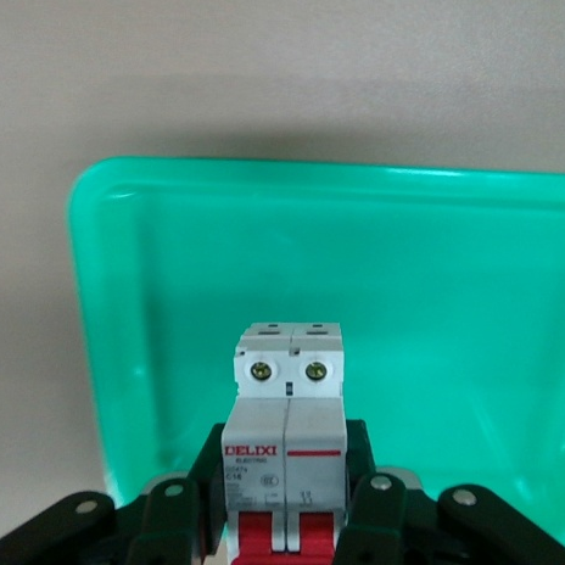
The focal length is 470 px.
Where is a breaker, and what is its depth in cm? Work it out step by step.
Pixel: (285, 430)
Opposite edges: (222, 443), (346, 443)
Size in pixels = 346 - 222 = 124 px
Actual size ~ 3.6 cm
Depth = focal length * actual size / size in pixels = 470 * 3.6 / 124 = 13.6 cm
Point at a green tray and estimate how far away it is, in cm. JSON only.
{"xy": [496, 300], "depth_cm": 29.2}
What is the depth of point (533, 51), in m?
0.244
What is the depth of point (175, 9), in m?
0.246
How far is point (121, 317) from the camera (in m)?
0.291
